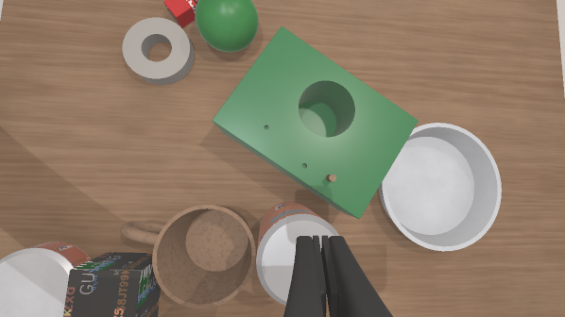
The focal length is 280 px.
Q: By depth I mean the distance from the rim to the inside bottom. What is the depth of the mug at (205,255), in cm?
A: ~6.3cm
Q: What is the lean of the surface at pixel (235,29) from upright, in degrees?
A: ~40 deg
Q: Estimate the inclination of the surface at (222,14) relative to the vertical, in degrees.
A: ~68 deg
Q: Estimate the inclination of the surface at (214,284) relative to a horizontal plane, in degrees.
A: ~84 deg
